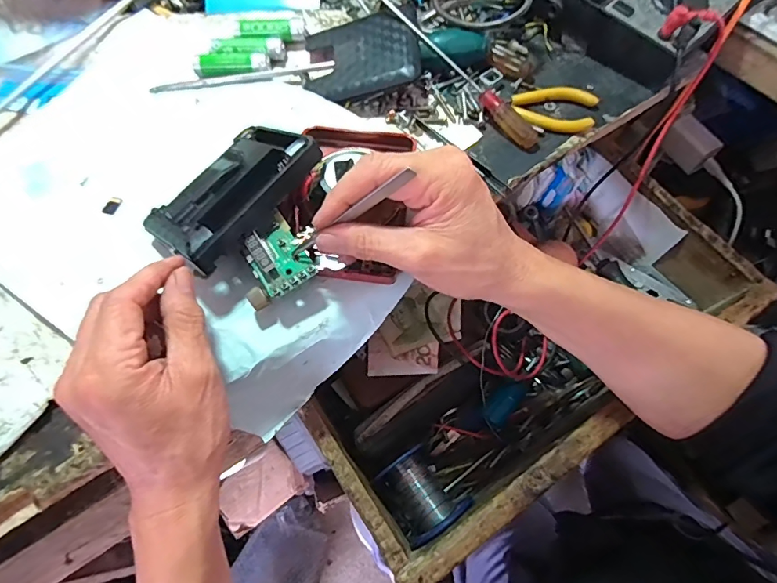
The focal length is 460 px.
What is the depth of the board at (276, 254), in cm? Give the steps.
Edges: (246, 297), (310, 255)
Real size across the view ≈ 5.0 cm
Size in pixels = sqrt((310 - 246)^2 + (297 - 255)^2) = 77 px
Distance from the camera = focal length * real size / size in pixels = 460 * 5.0 / 77 = 29.9 cm
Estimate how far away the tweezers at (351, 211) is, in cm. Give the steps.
Edges: (293, 254), (413, 171)
Real size across the view ≈ 8.6 cm
Size in pixels = sqrt((413 - 293)^2 + (254 - 171)^2) = 146 px
Distance from the camera = focal length * real size / size in pixels = 460 * 8.6 / 146 = 27.1 cm
